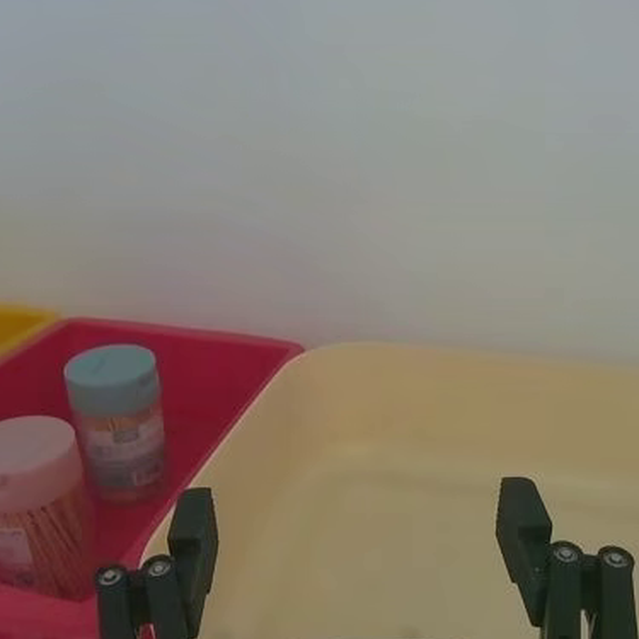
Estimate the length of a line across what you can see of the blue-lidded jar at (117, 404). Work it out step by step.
Actual size ≈ 8.9 cm
Opposite edges: (104, 345), (139, 498)
Apparent size = √((139 − 104)² + (498 − 345)²) = 157 px
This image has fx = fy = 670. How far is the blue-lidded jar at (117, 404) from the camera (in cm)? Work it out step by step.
Depth = focal length × actual size / apparent size = 670 × 8.9 / 157 = 38.0 cm
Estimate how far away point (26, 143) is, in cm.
46.4
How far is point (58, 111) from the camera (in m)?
0.446
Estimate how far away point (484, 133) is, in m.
0.373
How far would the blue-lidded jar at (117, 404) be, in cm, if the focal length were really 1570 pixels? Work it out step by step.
Depth = focal length × actual size / apparent size = 1570 × 8.9 / 157 = 89.0 cm
